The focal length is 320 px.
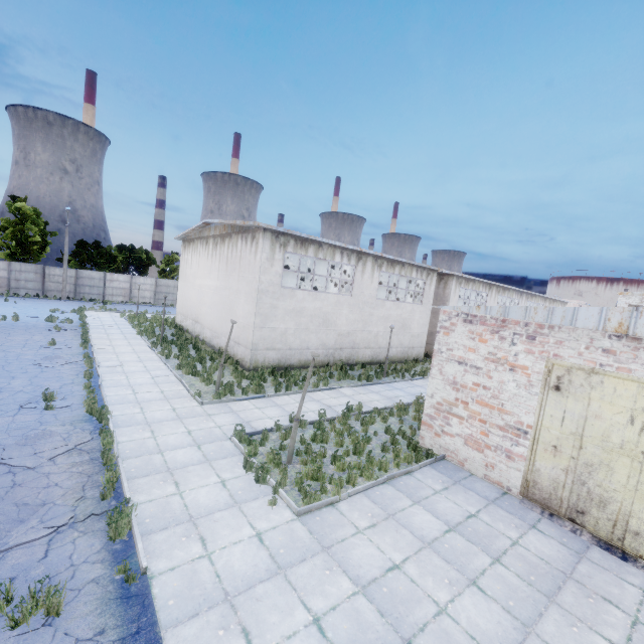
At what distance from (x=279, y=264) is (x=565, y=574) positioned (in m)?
16.0

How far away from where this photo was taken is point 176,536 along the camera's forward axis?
247 inches

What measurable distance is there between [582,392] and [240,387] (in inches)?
496

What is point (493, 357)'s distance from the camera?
9812 millimetres

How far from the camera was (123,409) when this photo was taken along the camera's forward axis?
1149 cm

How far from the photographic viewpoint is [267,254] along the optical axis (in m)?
17.5

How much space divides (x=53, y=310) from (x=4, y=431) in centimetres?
2518

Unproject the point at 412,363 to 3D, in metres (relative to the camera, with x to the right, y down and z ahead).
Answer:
(7.04, 3.26, 25.17)

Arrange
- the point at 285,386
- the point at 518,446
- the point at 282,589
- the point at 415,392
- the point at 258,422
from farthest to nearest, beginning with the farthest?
1. the point at 415,392
2. the point at 285,386
3. the point at 258,422
4. the point at 518,446
5. the point at 282,589

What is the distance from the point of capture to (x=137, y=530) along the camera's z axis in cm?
612

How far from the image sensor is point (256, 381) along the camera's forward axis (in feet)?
51.4

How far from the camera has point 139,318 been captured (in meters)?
29.2

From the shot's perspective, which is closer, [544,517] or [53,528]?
[53,528]

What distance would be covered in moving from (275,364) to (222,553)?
43.0 feet

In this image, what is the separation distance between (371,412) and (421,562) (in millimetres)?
6710

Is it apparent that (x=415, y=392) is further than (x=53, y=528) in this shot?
Yes

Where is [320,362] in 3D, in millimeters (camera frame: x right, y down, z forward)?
(-99, 2666, 21062)

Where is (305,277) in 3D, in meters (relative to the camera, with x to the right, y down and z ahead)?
(-3.27, -8.81, 63.34)

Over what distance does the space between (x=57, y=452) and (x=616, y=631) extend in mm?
12419

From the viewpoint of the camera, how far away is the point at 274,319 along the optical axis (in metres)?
18.4

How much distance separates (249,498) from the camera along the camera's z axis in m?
7.64

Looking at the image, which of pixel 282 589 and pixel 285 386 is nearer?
pixel 282 589

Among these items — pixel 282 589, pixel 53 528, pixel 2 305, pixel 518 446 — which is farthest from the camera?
pixel 2 305
